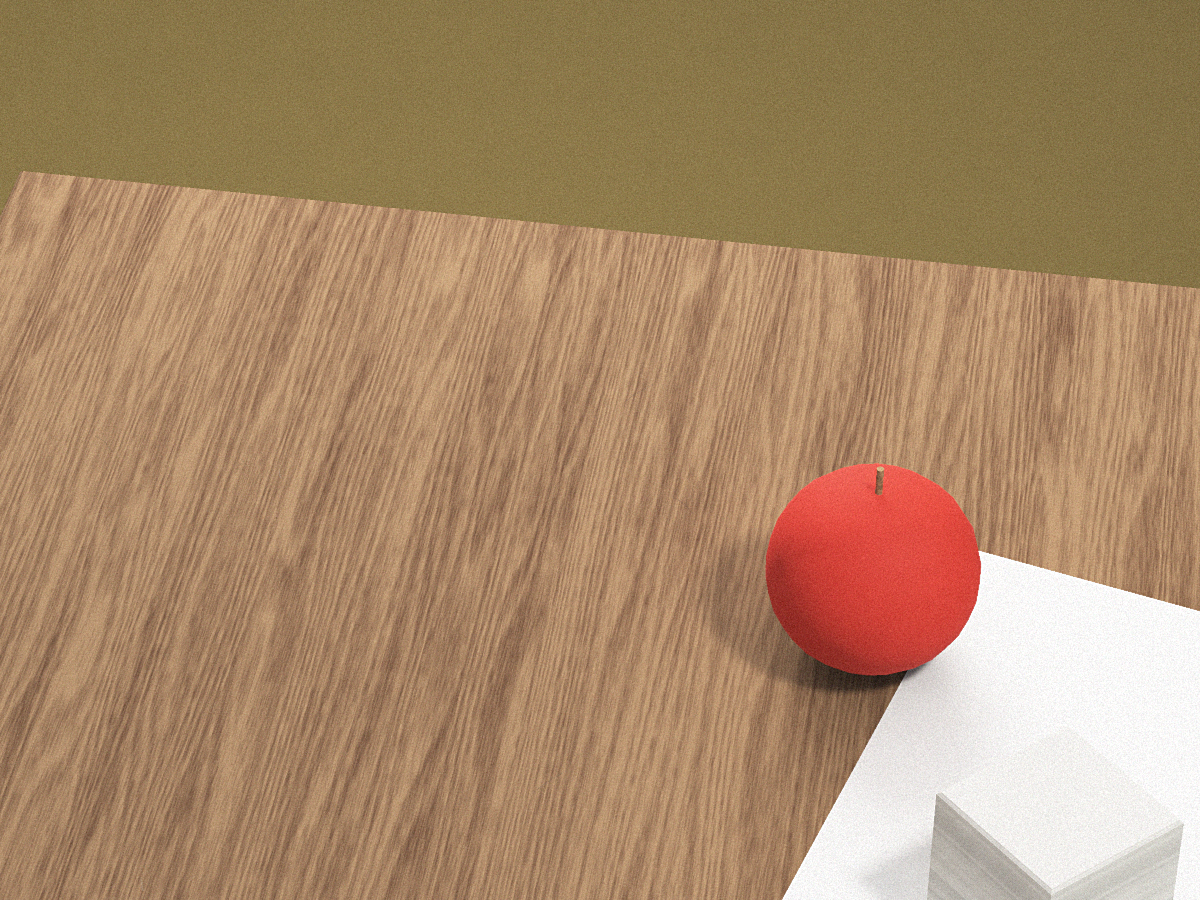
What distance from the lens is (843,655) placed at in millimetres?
1379

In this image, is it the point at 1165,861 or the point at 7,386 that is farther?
the point at 7,386

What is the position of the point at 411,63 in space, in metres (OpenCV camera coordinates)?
(-0.129, -0.265, 2.858)

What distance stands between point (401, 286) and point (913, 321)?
0.635 feet

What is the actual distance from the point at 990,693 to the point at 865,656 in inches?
2.03

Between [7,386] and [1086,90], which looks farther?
[1086,90]

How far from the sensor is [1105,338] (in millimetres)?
1557

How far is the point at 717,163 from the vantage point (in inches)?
109.05

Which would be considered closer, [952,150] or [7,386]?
[7,386]

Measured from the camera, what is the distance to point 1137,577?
1.45 m

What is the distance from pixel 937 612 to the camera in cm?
137.2

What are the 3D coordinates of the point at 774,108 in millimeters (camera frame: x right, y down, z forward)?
(118, -231, 2822)

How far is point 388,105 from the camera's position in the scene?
2.82m

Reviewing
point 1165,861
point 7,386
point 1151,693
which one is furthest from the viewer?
point 7,386

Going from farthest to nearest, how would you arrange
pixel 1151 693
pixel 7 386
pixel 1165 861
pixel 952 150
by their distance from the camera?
pixel 952 150 > pixel 7 386 > pixel 1151 693 > pixel 1165 861

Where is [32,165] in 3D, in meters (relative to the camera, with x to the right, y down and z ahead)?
(-0.375, -0.188, 2.756)

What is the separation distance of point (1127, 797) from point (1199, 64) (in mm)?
1649

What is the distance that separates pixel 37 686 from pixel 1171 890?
1.261 feet

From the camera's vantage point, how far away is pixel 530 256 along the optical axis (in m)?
1.59

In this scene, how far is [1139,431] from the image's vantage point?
1513mm

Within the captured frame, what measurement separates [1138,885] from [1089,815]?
0.03 meters

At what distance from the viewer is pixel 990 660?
141.4 cm

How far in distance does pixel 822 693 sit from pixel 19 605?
27.7 centimetres
